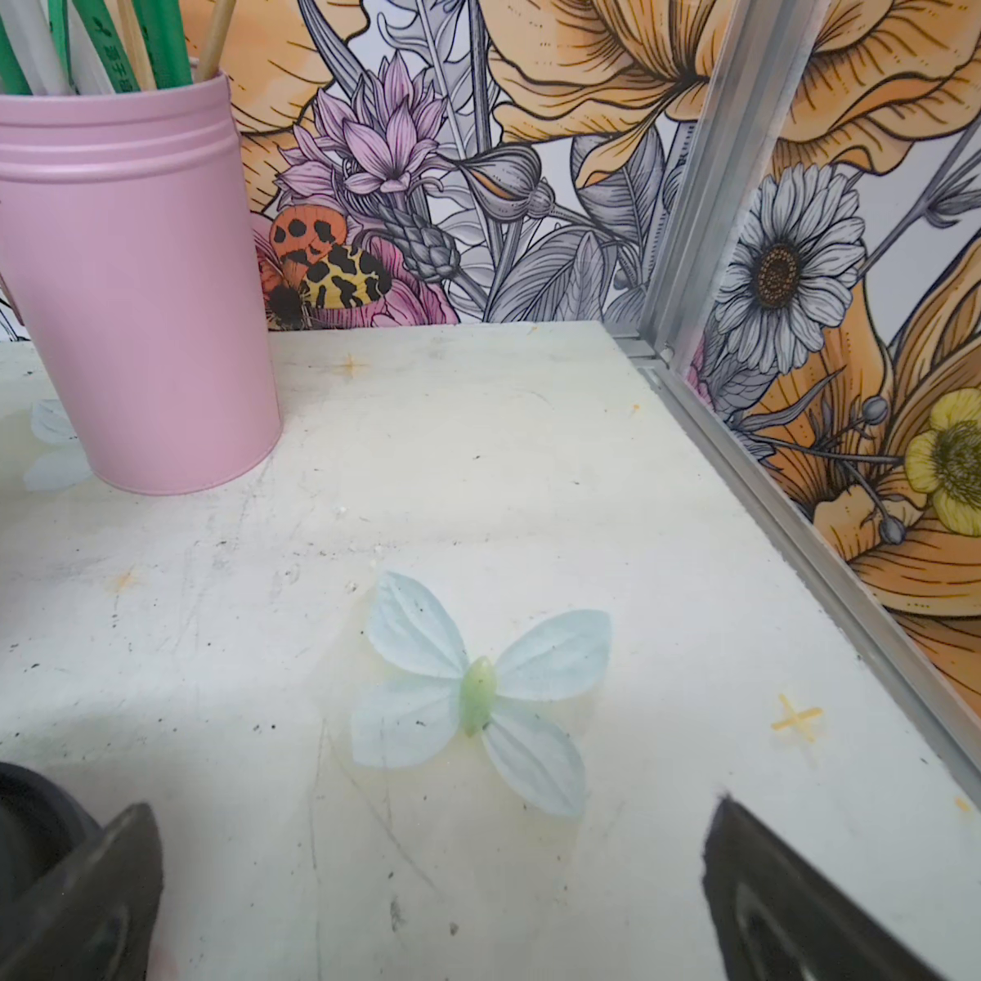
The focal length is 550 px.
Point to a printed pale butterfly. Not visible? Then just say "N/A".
(478,696)
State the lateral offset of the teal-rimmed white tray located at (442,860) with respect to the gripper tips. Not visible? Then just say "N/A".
N/A
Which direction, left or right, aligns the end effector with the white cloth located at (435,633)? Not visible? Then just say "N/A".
N/A
